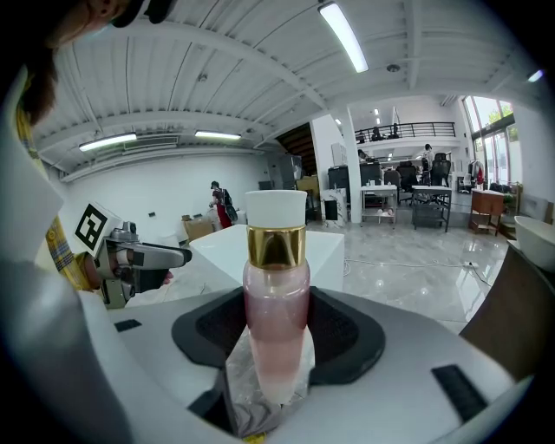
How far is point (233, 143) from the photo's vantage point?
3.906m

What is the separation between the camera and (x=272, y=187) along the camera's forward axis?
17.954ft

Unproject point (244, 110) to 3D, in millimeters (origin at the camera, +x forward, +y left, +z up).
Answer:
(2315, 727, 2476)

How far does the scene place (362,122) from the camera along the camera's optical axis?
5.416 metres

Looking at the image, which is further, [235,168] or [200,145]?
[235,168]

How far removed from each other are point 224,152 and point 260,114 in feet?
5.422

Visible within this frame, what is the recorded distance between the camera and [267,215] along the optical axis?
63 millimetres

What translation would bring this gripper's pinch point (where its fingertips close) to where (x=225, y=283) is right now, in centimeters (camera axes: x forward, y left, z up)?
(65.3, 33.1, -33.2)

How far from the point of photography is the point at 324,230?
262.6 centimetres

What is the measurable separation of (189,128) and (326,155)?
3637mm

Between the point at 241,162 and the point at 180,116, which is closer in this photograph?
the point at 180,116

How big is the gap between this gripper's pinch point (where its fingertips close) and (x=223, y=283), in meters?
0.847

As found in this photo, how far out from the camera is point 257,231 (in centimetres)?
6.5

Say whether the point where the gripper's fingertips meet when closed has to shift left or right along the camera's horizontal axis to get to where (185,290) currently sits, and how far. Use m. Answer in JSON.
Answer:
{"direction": "left", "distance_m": 1.136}

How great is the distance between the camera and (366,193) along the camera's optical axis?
8.376ft

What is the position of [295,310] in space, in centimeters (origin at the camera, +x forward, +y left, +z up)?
(6.7, -1.0, -5.1)

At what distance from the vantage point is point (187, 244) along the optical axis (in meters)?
3.057

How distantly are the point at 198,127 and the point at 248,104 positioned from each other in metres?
1.302

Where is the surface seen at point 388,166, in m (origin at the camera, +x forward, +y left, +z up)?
(6.020, -6.554, 3.315)

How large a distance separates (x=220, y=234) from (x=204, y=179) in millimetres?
2929

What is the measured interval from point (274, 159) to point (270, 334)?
5.830m

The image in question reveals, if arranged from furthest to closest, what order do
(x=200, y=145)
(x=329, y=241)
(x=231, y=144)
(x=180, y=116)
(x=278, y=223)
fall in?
(x=231, y=144), (x=200, y=145), (x=180, y=116), (x=329, y=241), (x=278, y=223)

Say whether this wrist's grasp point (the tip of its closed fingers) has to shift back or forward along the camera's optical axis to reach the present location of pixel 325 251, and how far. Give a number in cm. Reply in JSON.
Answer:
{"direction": "forward", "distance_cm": 63.7}

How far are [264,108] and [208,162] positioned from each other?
231.1 centimetres

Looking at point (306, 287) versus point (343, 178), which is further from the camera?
point (343, 178)

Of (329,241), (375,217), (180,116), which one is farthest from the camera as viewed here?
(375,217)

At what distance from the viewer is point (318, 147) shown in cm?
307.0
